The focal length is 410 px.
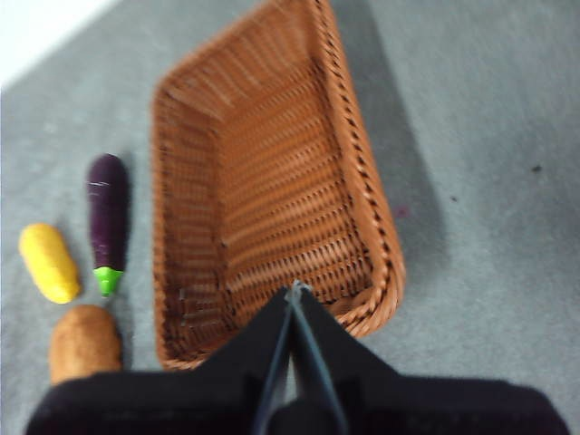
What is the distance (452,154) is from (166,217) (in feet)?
0.732

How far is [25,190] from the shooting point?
59.9cm

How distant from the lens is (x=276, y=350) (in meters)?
0.088

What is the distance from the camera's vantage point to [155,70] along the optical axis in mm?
520

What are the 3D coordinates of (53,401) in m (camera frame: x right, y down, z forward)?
(-0.031, 0.024, 0.052)

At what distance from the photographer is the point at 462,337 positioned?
0.843 feet

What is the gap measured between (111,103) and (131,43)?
3.71 inches

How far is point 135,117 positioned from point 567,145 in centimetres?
45.7

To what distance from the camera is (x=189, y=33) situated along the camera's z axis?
506 mm

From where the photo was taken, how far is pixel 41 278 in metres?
0.455

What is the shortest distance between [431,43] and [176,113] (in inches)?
9.03

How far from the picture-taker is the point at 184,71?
0.389 m

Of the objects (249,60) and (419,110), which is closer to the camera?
(419,110)

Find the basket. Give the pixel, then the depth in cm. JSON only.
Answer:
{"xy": [272, 173], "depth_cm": 35.4}

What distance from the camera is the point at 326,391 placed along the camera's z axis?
78 millimetres

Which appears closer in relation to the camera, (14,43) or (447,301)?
(447,301)

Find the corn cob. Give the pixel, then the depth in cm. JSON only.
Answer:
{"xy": [50, 263], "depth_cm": 46.2}

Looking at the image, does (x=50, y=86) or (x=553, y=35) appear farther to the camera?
(x=50, y=86)

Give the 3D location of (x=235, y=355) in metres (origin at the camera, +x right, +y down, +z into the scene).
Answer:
(-0.013, 0.029, 0.085)
